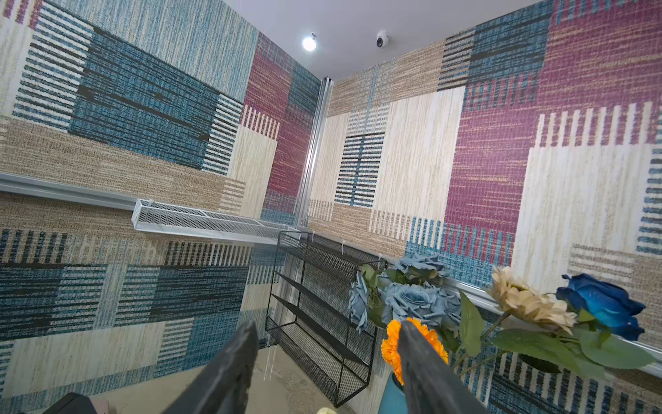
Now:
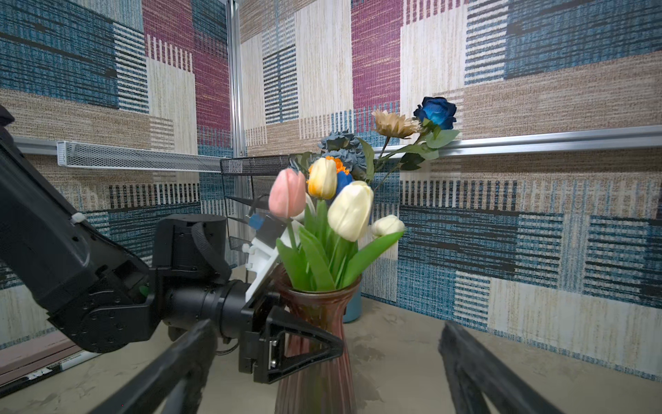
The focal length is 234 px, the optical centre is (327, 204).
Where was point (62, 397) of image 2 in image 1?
out of view
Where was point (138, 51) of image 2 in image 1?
[233, 119]
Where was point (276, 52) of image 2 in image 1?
[361, 134]
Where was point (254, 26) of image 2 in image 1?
[344, 105]
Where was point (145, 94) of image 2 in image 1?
[228, 157]
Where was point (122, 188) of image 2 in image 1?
[181, 246]
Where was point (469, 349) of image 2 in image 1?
on the gripper
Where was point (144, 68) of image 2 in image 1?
[234, 134]
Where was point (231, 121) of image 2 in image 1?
[300, 187]
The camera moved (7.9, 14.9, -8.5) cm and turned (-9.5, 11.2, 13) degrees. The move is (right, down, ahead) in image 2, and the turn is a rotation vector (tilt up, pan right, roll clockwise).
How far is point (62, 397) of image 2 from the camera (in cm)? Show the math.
Match in image 1: out of view, so can't triangulate
Depth by eye ≈ 36.3 cm
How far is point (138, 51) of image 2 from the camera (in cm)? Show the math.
Match in image 1: (233, 119)
Lens distortion: small, but non-square pixels can throw off triangulation
Depth by eye ≈ 66.4 cm
